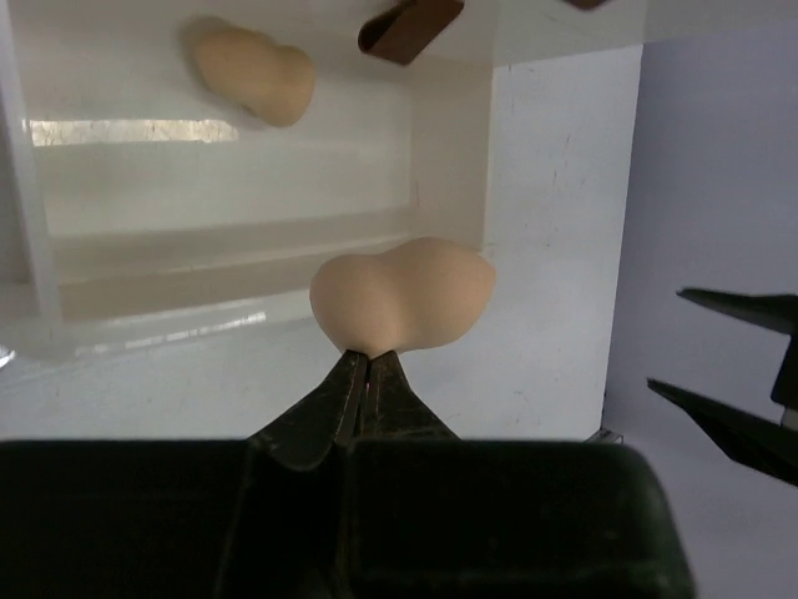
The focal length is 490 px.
How wide should I open the fingers to get around the tan egg-shaped sponge located at (408,298)? 2.9 cm
So how long's the tan egg-shaped sponge located at (408,298)? 5.5 cm
